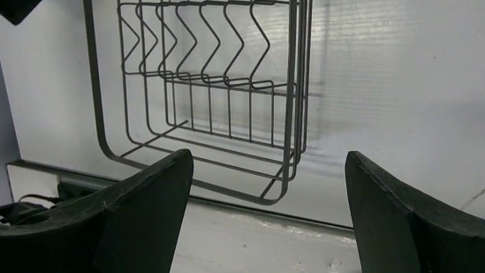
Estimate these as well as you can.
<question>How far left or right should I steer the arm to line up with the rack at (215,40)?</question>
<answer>7.8 centimetres left, more or less.</answer>
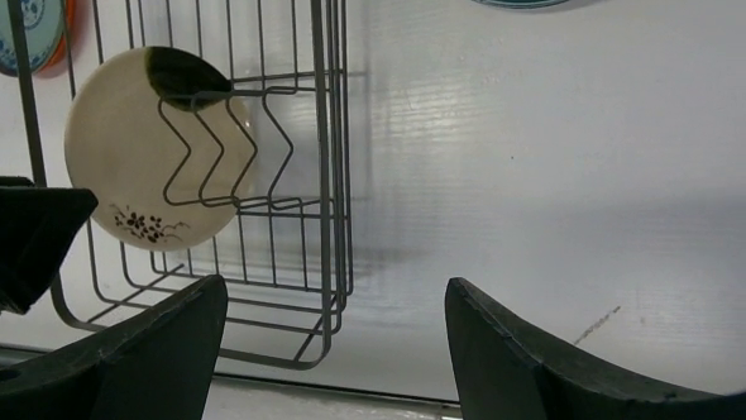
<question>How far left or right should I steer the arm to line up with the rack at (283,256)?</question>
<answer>5.6 centimetres left, more or less.</answer>
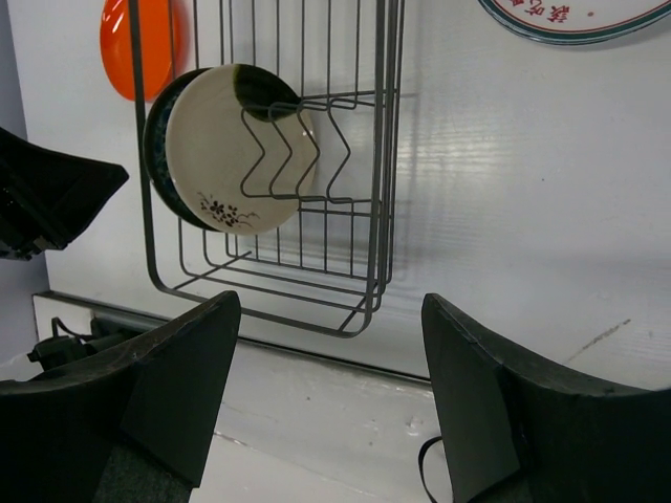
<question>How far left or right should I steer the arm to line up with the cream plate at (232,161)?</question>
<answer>9.5 centimetres left, more or less.</answer>
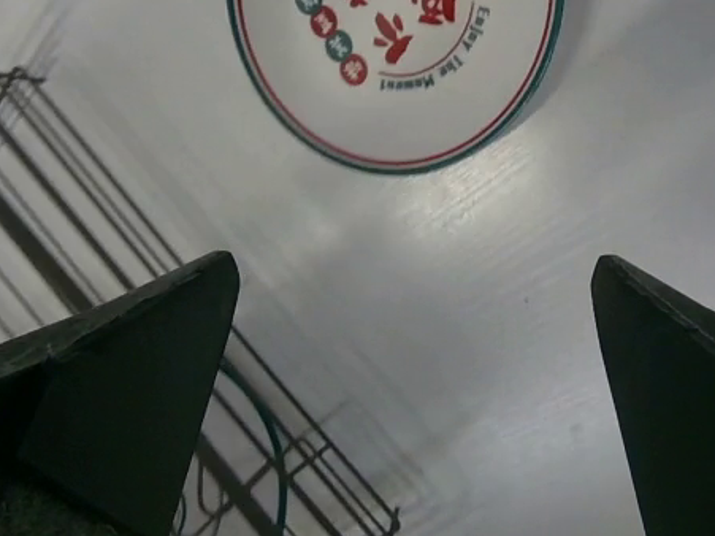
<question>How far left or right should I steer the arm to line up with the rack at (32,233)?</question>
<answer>27.7 centimetres left, more or less.</answer>
